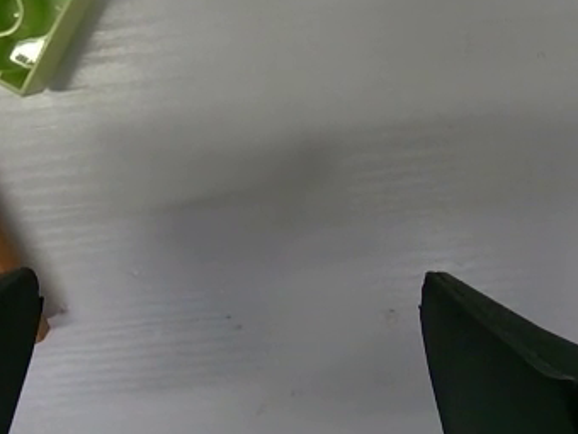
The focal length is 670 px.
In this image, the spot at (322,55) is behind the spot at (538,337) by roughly 8.3 cm.
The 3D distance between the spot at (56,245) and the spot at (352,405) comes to 10.5 cm.
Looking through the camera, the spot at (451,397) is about 13.0 cm away.
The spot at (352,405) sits 21.5 cm from the camera.
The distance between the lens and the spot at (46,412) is 20.7 cm.
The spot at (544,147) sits 20.0 cm from the camera.
